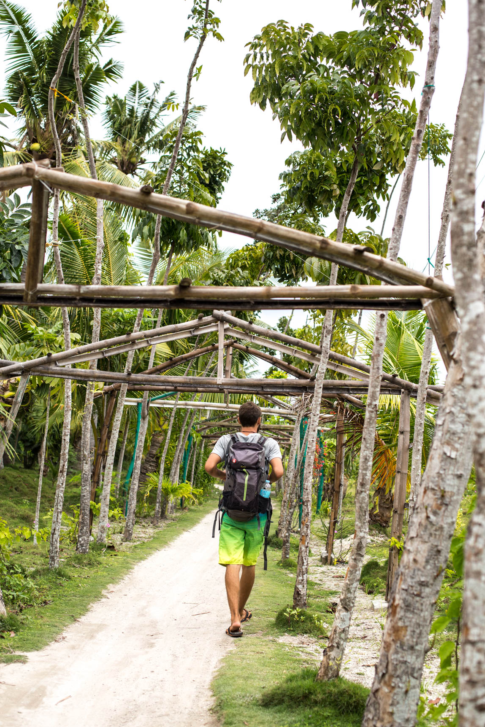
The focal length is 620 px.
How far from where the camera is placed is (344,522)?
56.3ft

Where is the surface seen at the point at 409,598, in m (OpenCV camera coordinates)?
(0.69, 0.98, 2.58)

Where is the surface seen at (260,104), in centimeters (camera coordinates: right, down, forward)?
(21, -295, 694)

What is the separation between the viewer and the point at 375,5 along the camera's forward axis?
603 cm

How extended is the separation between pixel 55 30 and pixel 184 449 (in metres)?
13.1

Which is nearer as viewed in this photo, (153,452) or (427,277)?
(427,277)

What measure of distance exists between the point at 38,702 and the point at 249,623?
8.96 ft

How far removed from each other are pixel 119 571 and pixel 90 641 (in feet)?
10.9

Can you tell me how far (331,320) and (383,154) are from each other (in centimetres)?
191

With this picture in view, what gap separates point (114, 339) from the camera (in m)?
7.23

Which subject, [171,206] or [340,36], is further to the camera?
[340,36]

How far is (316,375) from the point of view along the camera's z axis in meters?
7.31

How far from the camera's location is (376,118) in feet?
20.5

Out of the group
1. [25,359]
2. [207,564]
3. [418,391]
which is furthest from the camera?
[25,359]

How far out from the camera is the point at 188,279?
373 cm

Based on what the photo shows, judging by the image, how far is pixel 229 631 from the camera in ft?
18.2

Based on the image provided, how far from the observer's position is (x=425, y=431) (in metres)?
8.83

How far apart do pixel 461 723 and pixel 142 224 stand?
9.04 meters

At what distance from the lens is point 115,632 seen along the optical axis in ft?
18.2

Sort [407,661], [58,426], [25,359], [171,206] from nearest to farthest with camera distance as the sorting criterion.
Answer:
[407,661]
[171,206]
[25,359]
[58,426]

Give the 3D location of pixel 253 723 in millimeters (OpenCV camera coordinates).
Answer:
(62, 2018, 3510)

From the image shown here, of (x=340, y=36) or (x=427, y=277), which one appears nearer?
(x=427, y=277)

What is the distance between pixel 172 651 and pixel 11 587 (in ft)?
6.53
